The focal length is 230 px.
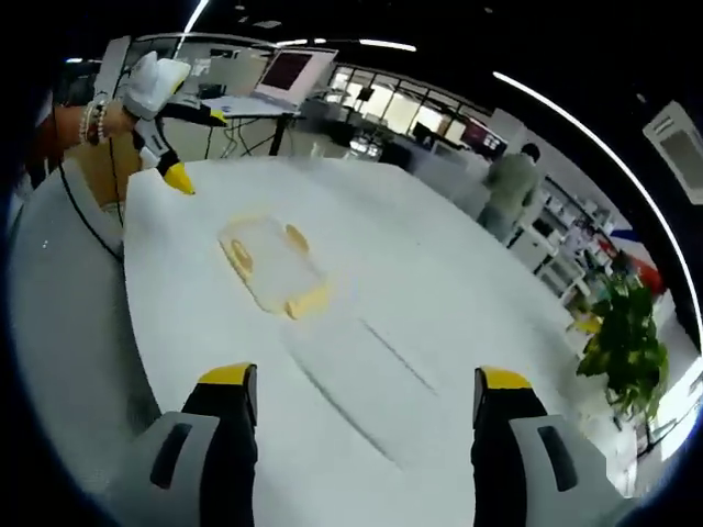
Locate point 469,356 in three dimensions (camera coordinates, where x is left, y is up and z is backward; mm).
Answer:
(-183, -149, -337)

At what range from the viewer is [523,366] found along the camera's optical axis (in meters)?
0.368

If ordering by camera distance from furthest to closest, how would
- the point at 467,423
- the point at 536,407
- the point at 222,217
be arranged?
1. the point at 222,217
2. the point at 467,423
3. the point at 536,407

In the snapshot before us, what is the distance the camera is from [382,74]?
4.133m

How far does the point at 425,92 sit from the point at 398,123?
1.052 meters

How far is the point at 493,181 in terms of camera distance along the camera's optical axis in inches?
79.23

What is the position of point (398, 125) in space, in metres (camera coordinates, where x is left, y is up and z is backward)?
(-0.882, 3.242, -4.586)

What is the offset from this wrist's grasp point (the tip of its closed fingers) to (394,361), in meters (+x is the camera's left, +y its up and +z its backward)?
(-0.034, -0.066, -0.152)

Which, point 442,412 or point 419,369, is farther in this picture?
point 419,369

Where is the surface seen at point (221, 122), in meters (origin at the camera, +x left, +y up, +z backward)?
(0.228, 0.239, -0.279)

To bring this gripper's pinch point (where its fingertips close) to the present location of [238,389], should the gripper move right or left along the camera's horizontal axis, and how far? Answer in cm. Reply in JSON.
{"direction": "left", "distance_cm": 6.3}

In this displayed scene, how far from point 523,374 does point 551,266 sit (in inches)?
107.50

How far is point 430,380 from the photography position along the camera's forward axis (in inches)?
10.87

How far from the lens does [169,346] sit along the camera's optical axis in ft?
0.562

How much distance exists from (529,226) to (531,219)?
0.415 feet

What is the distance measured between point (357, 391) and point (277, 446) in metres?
0.108

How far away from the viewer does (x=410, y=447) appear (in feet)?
0.643

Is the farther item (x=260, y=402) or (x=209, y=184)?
(x=209, y=184)

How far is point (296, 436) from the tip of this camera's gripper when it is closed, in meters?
0.132

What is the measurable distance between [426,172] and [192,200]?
1.366 meters

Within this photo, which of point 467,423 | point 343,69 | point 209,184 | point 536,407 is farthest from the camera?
point 343,69

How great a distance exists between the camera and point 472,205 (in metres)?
1.297

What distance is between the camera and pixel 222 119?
0.915 feet

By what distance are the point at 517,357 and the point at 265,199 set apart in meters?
0.628

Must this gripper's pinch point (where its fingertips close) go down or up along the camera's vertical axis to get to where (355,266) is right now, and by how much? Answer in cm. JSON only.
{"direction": "up", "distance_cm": 5.7}

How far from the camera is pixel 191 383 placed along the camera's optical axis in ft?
0.522

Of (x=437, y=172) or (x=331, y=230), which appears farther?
(x=437, y=172)
